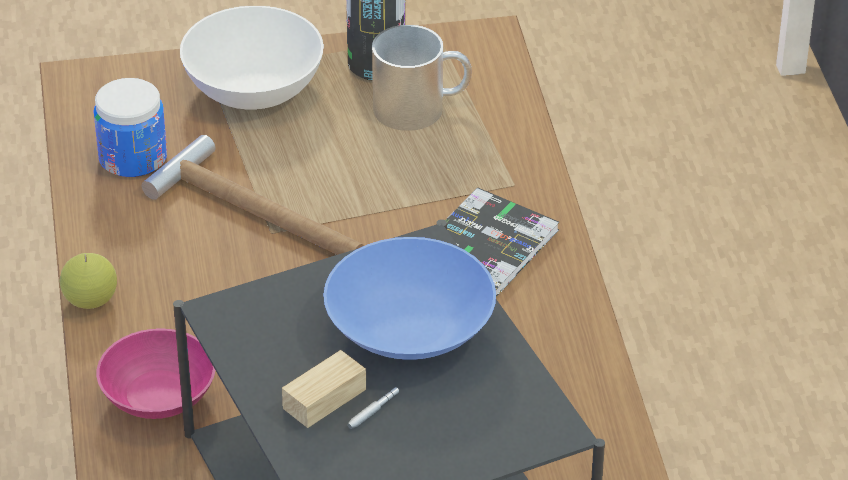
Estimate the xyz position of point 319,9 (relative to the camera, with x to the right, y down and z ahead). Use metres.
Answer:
(-0.197, -0.435, 4.762)

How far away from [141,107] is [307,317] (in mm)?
535

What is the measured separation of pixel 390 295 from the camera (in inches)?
104.54

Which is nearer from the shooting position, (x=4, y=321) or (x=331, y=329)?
(x=331, y=329)

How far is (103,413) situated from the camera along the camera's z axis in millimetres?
2808

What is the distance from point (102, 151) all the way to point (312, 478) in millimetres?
775

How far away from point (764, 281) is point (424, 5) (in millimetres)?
956

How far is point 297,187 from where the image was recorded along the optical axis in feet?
10.162

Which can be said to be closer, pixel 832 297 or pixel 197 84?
pixel 197 84

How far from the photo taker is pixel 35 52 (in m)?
4.661

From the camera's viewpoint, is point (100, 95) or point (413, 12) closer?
point (100, 95)

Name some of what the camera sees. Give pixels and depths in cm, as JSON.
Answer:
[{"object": "bowl", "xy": [252, 55], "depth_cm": 327.9}]

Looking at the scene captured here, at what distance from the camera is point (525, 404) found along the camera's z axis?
2.542 m

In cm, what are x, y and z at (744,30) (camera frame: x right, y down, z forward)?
(59.9, -39.1, 471.5)

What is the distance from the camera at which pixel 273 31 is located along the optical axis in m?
3.277

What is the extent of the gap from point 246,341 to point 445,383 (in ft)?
0.703

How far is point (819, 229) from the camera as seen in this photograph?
429.3 cm

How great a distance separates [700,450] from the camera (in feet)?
12.810
